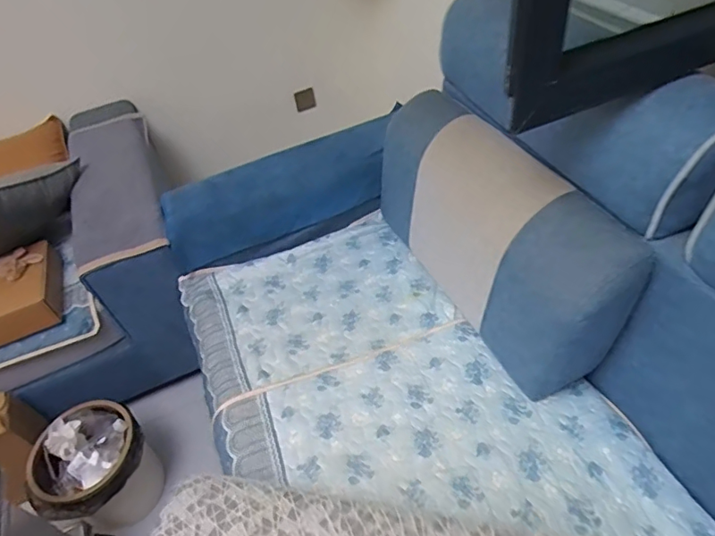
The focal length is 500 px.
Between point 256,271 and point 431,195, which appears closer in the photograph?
point 431,195

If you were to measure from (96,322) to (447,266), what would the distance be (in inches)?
35.77

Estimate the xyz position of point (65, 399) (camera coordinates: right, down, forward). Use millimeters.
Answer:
(-842, 380, 1454)

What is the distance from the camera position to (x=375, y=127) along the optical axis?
4.420ft

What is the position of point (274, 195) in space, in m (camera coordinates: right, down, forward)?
(-0.217, -0.191, 1.321)

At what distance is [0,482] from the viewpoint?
0.982 m

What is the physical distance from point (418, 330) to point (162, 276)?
661 mm

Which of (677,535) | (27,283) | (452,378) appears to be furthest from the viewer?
(27,283)

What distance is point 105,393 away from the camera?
4.876ft

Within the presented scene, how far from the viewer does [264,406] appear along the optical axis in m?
1.039

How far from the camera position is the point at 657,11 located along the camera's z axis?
27.38 inches

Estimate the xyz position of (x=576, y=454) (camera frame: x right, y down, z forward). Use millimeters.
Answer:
(401, 340, 920)

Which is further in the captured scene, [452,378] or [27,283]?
[27,283]

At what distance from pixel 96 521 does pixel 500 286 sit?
1.093 meters

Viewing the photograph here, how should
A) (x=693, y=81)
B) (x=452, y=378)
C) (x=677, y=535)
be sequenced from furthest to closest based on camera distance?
(x=452, y=378)
(x=677, y=535)
(x=693, y=81)

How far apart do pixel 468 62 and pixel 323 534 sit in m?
0.949

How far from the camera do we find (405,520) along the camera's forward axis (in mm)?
697

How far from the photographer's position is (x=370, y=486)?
0.912 m

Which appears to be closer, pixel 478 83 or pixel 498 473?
pixel 498 473

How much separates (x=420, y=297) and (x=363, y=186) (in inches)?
14.48

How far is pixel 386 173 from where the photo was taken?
129.8 centimetres

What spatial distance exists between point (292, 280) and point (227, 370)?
11.11 inches

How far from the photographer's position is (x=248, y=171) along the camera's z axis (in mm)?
1372
